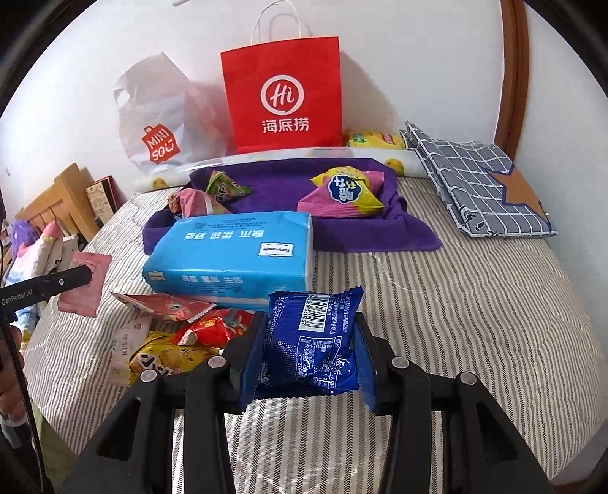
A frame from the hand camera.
### Please compare the blue snack packet at pixel 314,342 and the checked folded cloth at pixel 475,182 and say which is nearer to the camera.
The blue snack packet.

### please estimate depth for the spot at 393,265
24.3 centimeters.

### How far back is the red paper bag at pixel 283,95 relative to the blue tissue pack at pixel 232,255, as seen by the camera?
18.4 centimeters.

### Let me know the depth of the spot at 352,268.
24.5 centimeters.

### Give me the range from the camera to the spot at 383,448.
11.6 centimeters.

### Please report the distance between the lens and the spot at 347,117.
48.1 centimeters.

### Has the spot at 241,401 got more than 4 centimeters of space between it and the camera?
Yes.

